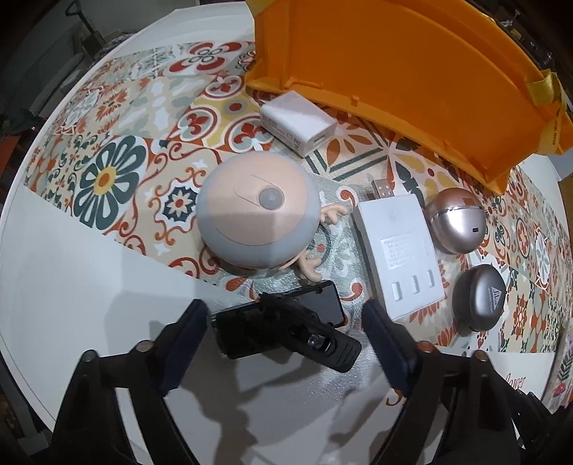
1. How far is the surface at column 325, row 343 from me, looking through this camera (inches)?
3.1 in
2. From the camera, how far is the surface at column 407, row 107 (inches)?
5.3 in
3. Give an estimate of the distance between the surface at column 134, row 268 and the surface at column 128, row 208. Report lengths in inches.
1.9 in
